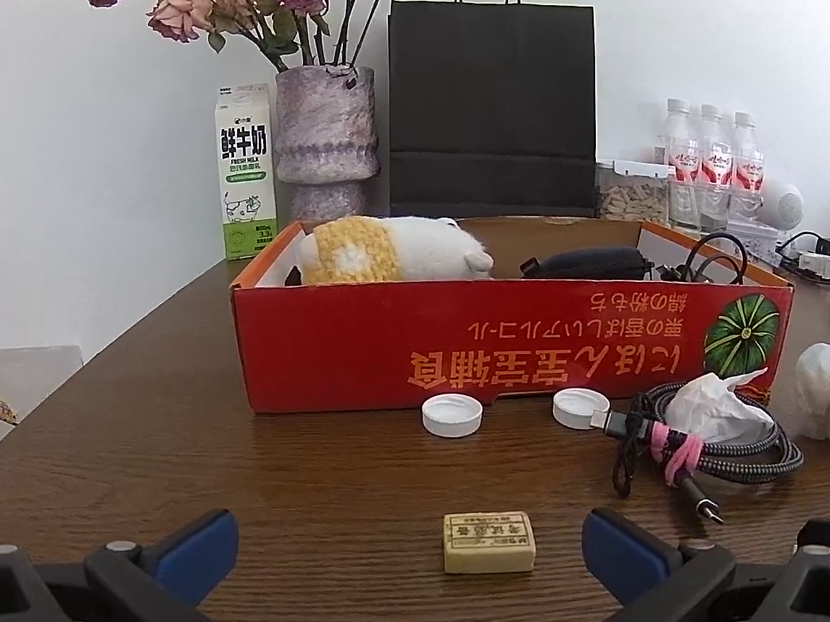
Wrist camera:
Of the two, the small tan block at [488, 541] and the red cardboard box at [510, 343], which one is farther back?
The red cardboard box lies farther out.
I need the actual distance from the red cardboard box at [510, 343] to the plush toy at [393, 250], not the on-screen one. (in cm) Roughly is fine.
I get 10 cm.
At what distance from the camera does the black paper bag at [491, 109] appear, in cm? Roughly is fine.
The black paper bag at [491, 109] sits about 59 cm away.
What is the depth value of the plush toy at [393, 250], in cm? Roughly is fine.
32 cm.
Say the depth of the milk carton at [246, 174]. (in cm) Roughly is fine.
Roughly 64 cm from the viewpoint.
